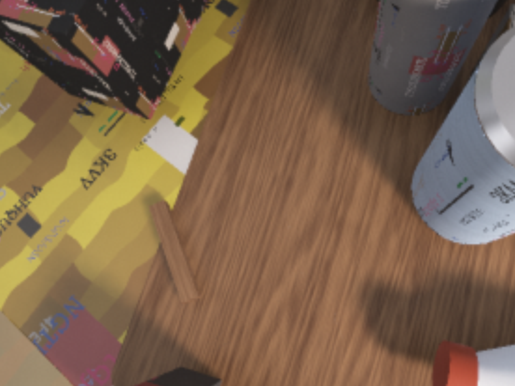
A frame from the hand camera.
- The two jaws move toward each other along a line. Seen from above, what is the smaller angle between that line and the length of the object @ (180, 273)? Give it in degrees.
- 65 degrees.
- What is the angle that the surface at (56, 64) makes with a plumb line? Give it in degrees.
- 0 degrees.
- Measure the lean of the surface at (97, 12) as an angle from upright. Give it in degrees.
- 0 degrees.
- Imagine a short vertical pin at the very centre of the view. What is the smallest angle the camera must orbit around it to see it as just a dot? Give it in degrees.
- 19 degrees.
